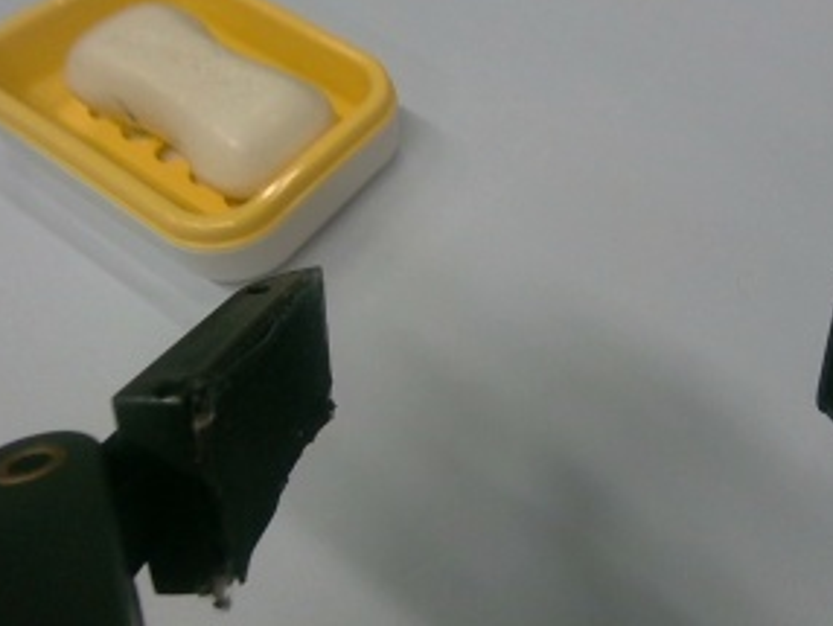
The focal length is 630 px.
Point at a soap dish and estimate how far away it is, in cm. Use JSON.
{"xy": [231, 237], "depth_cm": 18.7}
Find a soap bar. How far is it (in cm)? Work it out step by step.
Position in the image: (158, 77)
Edge pixels: (166, 140), (227, 48)
Size in the image = √((227 - 166)² + (140 - 48)²) = 110 px
Physical size ≈ 3.8 cm
Depth = focal length · physical size / size in the image = 630 · 3.8 / 110 = 21.8 cm
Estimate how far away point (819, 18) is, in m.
0.323
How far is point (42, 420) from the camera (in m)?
0.184
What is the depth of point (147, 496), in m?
0.065
